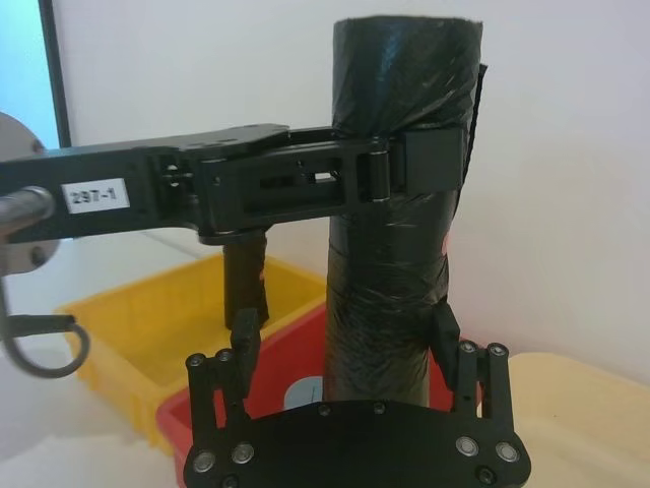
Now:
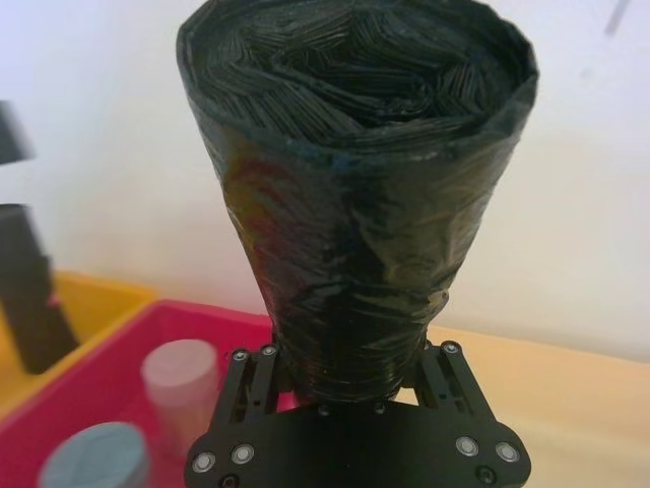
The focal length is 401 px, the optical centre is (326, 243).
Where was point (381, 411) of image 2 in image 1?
on the gripper
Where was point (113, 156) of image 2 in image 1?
hidden
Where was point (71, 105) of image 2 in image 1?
[303, 122]
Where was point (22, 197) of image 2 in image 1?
hidden
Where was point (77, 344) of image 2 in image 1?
[269, 317]
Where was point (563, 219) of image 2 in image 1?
out of view
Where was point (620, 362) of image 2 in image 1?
out of view
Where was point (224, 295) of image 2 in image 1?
hidden
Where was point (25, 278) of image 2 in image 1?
[252, 253]
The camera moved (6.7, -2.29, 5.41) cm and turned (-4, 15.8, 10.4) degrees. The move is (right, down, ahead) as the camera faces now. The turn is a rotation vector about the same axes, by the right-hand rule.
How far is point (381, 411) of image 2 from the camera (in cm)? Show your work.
Match in image 1: it moves with the camera, so can't triangulate
Depth ≈ 11.7 cm
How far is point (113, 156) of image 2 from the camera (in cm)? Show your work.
Match in image 1: hidden, so can't triangulate
Depth ≈ 40.3 cm
